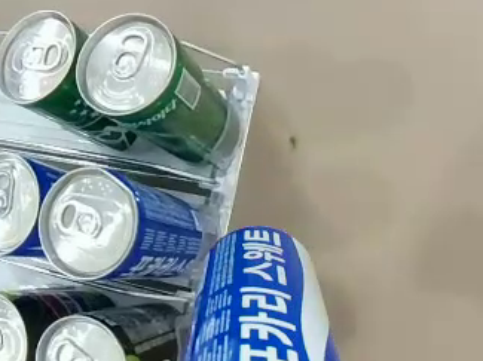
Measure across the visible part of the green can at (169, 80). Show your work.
Physical size ≈ 4.8 cm
Edge pixels: (139, 133), (187, 49)
Size in the image = √((187 − 139)² + (133 − 49)²) = 97 px
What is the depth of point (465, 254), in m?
0.343
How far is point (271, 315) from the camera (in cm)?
14.3
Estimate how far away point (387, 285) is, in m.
0.351
